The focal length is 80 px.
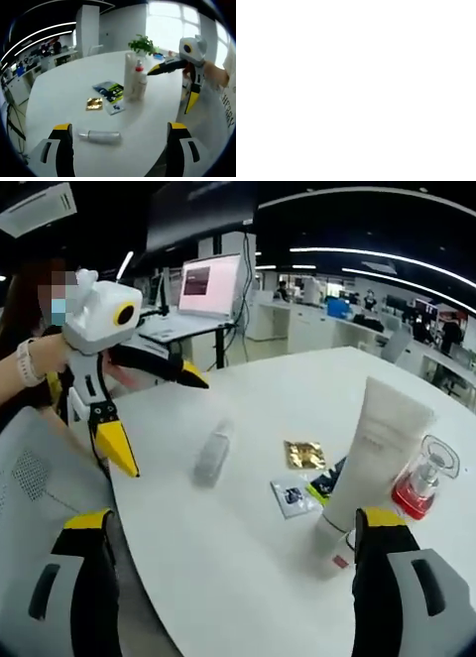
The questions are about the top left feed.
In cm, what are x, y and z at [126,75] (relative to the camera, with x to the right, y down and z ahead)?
(2.2, -4.1, 24.4)

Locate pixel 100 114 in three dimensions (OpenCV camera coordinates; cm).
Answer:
(-6.6, 9.0, 25.8)

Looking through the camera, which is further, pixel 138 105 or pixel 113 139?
pixel 138 105

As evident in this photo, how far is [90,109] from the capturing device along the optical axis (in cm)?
27.3

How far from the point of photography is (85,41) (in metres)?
2.265

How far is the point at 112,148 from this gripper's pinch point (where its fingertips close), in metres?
0.116

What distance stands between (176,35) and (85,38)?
2965mm

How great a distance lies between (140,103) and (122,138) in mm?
160

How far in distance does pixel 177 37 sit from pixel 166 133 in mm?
2532

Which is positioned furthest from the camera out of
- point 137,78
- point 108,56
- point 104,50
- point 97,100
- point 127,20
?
point 104,50

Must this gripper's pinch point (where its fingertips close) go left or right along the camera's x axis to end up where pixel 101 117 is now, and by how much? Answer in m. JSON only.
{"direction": "left", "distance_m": 0.058}

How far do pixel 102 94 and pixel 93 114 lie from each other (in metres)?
0.104

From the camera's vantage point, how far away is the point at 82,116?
0.242 metres

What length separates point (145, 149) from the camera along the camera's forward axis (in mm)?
156

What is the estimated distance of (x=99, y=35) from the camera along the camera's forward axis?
3094 millimetres

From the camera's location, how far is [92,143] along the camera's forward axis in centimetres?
16.8

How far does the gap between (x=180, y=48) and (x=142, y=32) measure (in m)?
2.638

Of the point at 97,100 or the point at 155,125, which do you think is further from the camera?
the point at 97,100

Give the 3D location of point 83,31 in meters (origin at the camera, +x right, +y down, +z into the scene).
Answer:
(-1.268, -1.956, 1.982)

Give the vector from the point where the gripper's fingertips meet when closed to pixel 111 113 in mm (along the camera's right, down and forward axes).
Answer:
(-27, 37, 135)

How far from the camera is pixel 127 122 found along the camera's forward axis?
234 millimetres

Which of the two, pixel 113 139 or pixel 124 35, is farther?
pixel 124 35

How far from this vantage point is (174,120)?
0.227 metres

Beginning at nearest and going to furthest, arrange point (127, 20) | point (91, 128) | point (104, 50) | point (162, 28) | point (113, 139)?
point (113, 139)
point (91, 128)
point (162, 28)
point (127, 20)
point (104, 50)

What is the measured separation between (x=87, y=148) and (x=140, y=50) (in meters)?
1.089

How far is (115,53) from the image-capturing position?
1.240 m

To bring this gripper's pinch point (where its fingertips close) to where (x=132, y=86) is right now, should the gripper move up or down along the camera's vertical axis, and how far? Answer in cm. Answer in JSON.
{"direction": "up", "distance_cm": 5.7}
